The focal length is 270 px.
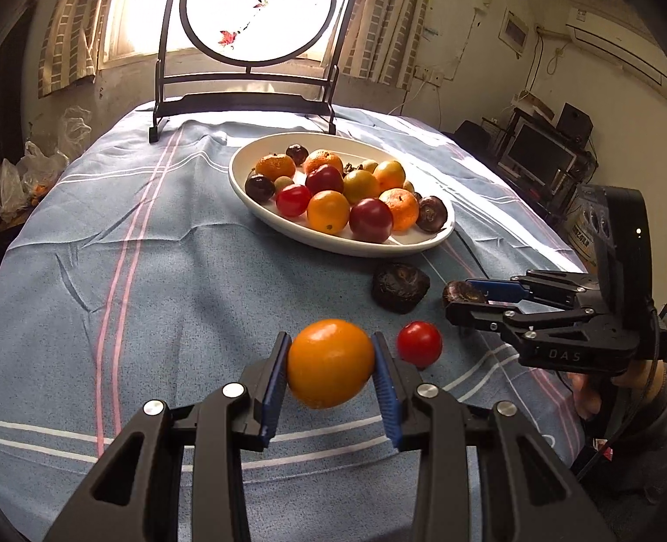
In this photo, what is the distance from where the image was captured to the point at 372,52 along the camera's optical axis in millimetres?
843

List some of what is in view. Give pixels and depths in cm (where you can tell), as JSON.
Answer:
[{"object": "orange tomato", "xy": [330, 362], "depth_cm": 9.4}, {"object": "black-framed round screen", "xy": [266, 30]}, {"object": "white oval plate", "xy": [437, 242], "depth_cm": 22.7}, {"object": "blue striped cloth", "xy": [135, 270], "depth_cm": 17.0}, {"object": "red tomato", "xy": [420, 344], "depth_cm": 15.9}]

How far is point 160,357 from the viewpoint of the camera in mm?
133

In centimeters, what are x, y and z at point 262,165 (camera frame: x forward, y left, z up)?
(26.0, 7.5, 11.1)

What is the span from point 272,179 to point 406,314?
0.186m

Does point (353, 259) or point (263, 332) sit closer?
point (263, 332)

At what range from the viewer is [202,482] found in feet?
0.133

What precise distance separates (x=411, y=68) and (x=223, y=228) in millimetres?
1215

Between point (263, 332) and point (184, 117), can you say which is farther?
point (184, 117)

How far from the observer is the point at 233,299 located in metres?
0.172

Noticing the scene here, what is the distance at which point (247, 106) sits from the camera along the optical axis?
17.29 inches

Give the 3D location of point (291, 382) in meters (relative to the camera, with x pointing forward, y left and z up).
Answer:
(0.099, 0.016, -0.044)

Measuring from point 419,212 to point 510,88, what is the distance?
1.796 m

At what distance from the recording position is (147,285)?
0.165m

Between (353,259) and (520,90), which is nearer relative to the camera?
(353,259)

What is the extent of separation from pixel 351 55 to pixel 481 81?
91.5cm

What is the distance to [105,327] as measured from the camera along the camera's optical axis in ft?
0.428

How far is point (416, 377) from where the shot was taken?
0.284ft
